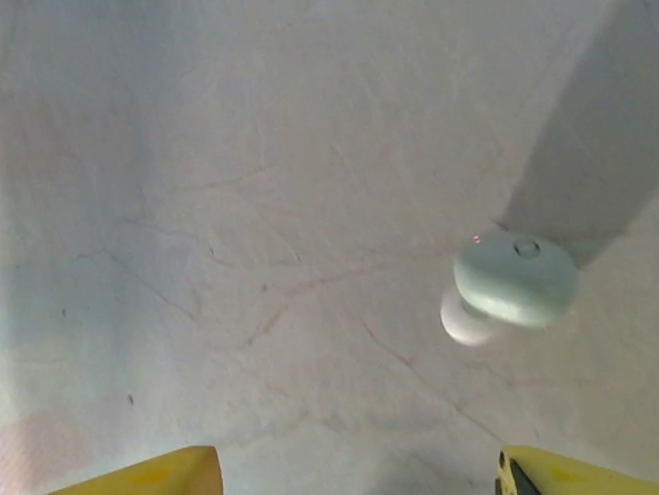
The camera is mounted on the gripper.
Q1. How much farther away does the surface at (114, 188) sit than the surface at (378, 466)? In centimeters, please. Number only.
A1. 7.2

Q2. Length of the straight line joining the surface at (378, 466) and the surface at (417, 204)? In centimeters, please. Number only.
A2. 6.6

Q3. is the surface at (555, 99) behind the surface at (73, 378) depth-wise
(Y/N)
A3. N.

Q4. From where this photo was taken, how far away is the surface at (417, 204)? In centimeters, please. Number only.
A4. 11.8

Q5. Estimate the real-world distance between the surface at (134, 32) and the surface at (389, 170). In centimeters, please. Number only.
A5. 11.3

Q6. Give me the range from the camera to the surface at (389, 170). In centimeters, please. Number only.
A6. 12.2

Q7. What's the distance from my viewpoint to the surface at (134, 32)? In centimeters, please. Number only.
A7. 18.4

